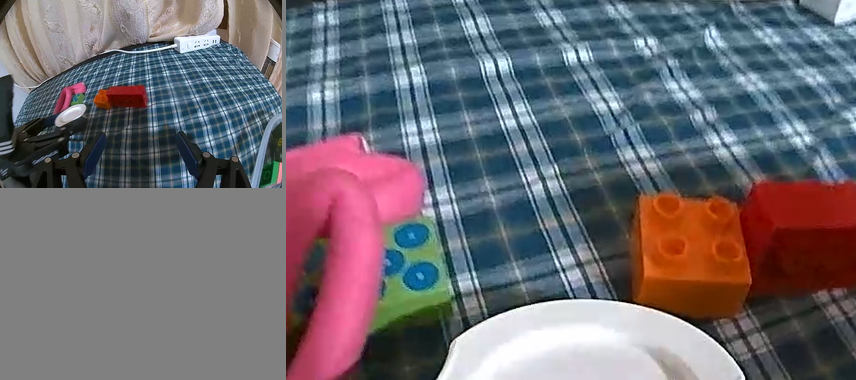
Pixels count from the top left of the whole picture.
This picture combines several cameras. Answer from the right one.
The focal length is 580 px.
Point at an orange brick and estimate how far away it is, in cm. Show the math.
Location: (691, 255)
Opposite edges: (631, 256), (747, 256)
Span in the image = 747 - 631 = 116 px
True span ≈ 3.3 cm
Depth = focal length · true span / span in the image = 580 · 3.3 / 116 = 16.5 cm
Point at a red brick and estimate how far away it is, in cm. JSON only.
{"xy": [837, 237], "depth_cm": 15.9}
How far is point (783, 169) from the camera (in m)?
0.216
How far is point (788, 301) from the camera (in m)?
0.174
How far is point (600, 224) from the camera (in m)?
0.190
